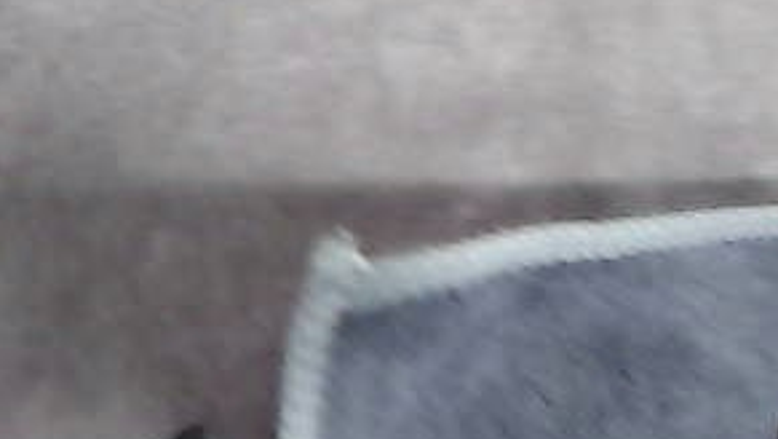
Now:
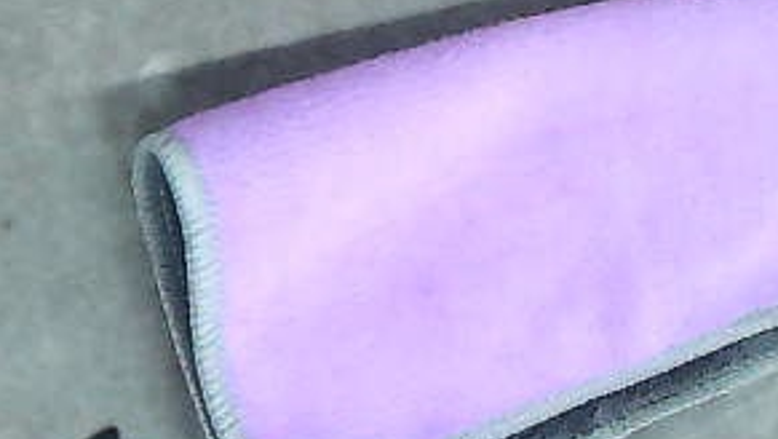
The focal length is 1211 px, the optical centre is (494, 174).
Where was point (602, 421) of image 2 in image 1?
out of view
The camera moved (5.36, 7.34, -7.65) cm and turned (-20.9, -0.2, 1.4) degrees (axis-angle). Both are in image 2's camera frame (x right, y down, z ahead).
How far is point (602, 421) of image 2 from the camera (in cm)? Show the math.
Match in image 1: out of view, so can't triangulate
Depth by eye ≈ 33.3 cm
